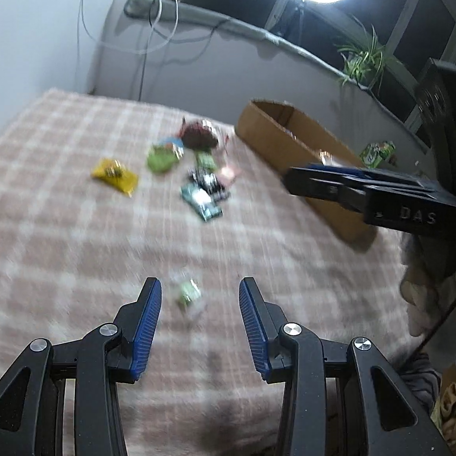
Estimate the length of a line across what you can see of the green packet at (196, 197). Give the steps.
True span ≈ 4.6 cm
Endpoints: (185, 185), (215, 217)
Apparent span = √((215 - 185)² + (217 - 185)²) = 44 px
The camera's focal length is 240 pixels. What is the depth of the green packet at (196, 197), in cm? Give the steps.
Depth = focal length · true span / apparent span = 240 · 4.6 / 44 = 25.1 cm
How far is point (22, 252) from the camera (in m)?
0.148
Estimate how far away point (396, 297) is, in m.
0.251
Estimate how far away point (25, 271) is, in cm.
14.1
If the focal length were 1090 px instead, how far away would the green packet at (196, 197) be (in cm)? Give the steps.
Depth = focal length · true span / apparent span = 1090 · 4.6 / 44 = 114.0 cm
